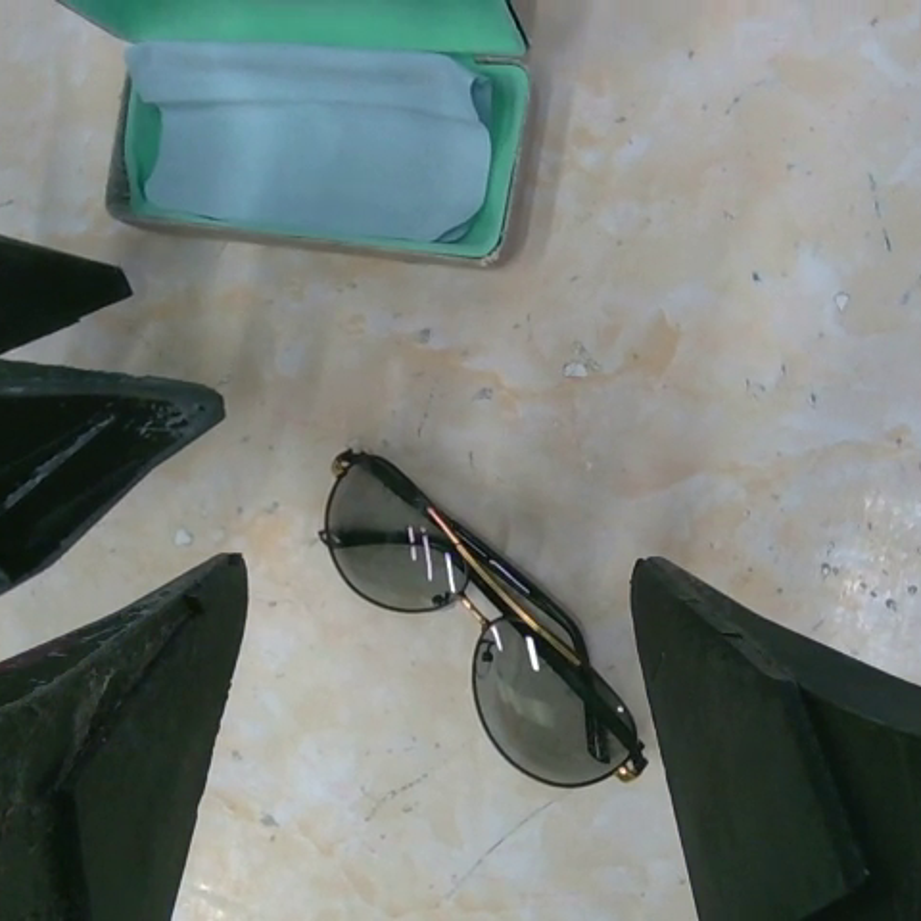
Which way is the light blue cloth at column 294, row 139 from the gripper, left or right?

From what I can see, left.

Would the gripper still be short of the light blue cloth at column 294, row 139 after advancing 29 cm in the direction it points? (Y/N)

N

